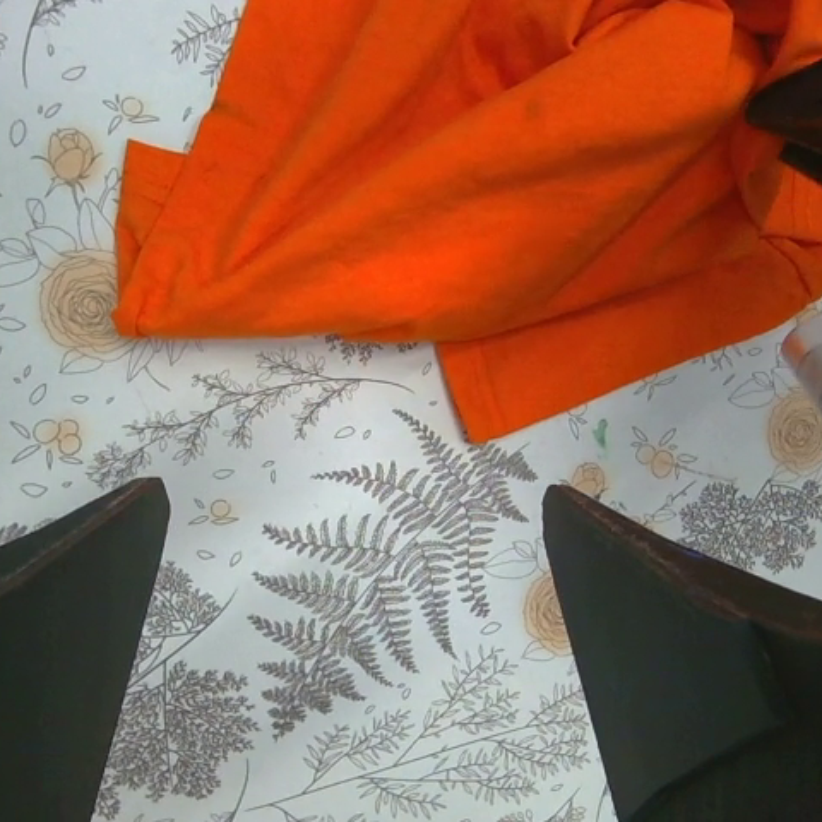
How far should you strafe to line up with the cloth at 526,184? Use centimeters. Tell me briefly.

Maybe 6.3 cm to the right.

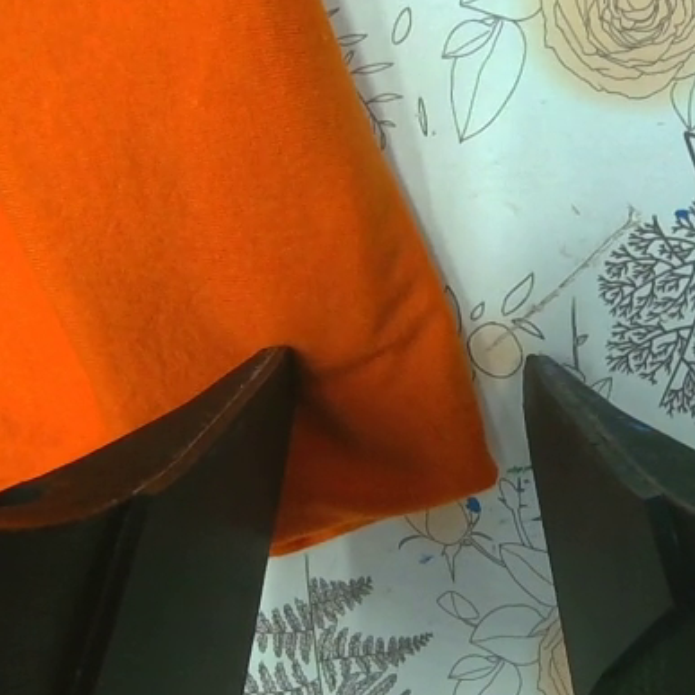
How far should you strafe to line up with the floral cloth at 681,96? Use centimeters. Tell me briefly.

Maybe 5.5 cm to the right.

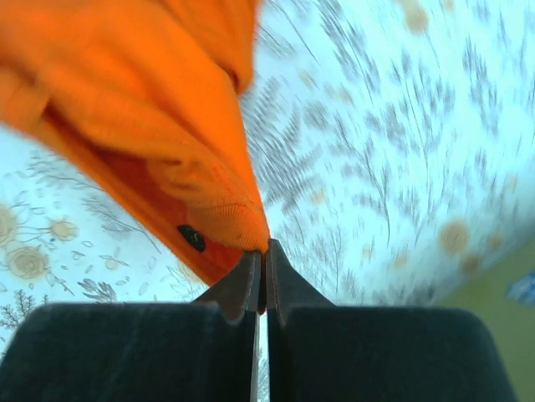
How far should you strafe to line up with the cloth at 127,85? Use centimeters. Tell me briefly.

Maybe 8.9 cm to the left.

